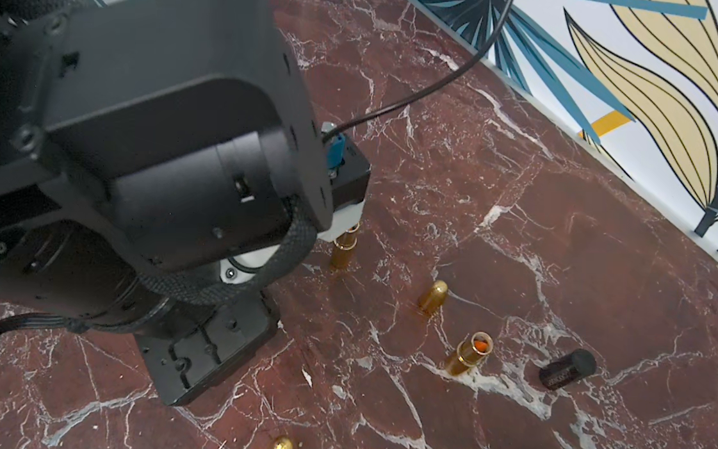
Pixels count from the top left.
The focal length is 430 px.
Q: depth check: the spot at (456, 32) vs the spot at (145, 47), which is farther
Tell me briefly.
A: The spot at (456, 32) is the more distant one.
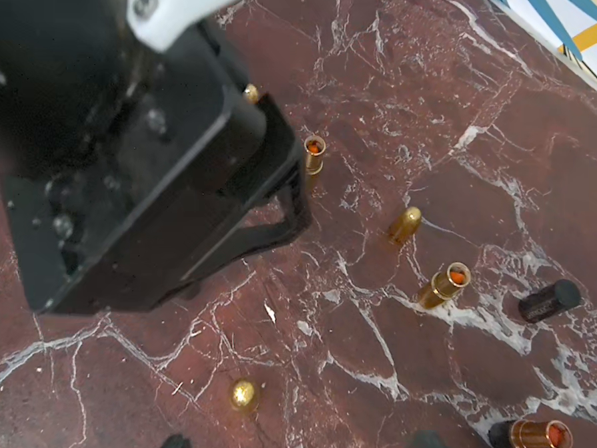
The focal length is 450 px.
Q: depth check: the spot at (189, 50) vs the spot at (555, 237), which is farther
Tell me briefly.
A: The spot at (555, 237) is the more distant one.
